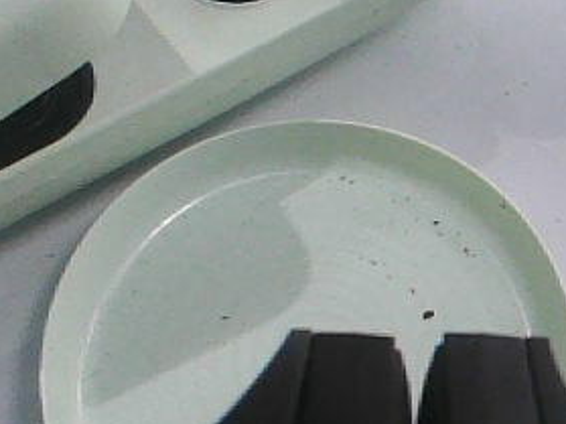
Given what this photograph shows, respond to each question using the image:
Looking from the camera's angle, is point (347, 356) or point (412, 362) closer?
point (347, 356)

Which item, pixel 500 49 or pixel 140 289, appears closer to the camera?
pixel 140 289

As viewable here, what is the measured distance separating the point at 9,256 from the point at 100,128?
0.235 feet

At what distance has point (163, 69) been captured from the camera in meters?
0.37

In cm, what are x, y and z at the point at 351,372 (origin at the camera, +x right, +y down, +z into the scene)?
(0.7, 1.7, 10.7)

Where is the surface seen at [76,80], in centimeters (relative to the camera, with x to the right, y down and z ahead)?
(-7.2, -4.6, 36.2)

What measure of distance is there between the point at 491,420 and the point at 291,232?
29.9cm

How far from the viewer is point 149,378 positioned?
0.36m

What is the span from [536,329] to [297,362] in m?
0.28

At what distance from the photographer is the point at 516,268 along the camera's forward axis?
37.9 cm

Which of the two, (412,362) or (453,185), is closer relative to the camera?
(412,362)

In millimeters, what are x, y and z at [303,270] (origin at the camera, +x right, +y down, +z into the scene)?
(8, 23, 385)

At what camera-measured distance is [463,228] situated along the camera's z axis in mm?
392

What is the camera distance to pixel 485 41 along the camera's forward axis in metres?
0.45

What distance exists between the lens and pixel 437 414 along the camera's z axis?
99 mm

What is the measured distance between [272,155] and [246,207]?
2.4 centimetres

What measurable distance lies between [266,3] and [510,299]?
147mm

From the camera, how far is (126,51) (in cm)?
37.0

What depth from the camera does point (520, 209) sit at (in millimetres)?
407

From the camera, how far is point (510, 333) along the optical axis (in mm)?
370

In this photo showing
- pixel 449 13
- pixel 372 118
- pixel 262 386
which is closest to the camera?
pixel 262 386

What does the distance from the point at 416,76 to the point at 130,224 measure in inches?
5.67

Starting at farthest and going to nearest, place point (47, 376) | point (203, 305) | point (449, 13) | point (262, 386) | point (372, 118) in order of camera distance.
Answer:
1. point (449, 13)
2. point (372, 118)
3. point (203, 305)
4. point (47, 376)
5. point (262, 386)
